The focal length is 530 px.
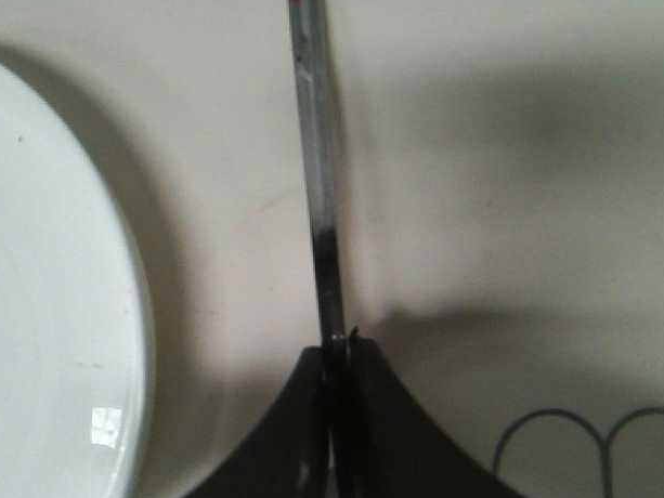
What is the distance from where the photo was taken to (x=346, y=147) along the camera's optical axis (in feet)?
0.449

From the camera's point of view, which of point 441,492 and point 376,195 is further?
point 376,195

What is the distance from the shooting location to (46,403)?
0.478ft

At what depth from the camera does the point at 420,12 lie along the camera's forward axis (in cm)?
13.6

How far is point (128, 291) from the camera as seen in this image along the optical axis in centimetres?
13.1

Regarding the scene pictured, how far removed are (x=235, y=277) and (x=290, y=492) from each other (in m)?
0.080

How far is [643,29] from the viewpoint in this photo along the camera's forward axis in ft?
0.413

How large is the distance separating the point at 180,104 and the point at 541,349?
4.39 inches

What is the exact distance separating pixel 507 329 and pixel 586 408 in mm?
24

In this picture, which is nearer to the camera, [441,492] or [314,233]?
[441,492]

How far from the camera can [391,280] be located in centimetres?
13.2

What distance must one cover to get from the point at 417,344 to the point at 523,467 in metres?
0.035

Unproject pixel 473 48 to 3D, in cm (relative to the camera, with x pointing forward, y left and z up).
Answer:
(13.3, -3.5, 5.0)

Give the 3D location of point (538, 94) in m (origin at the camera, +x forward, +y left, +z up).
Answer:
(0.129, -0.050, 0.037)

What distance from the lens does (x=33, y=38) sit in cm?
15.5

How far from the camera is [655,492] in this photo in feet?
0.388
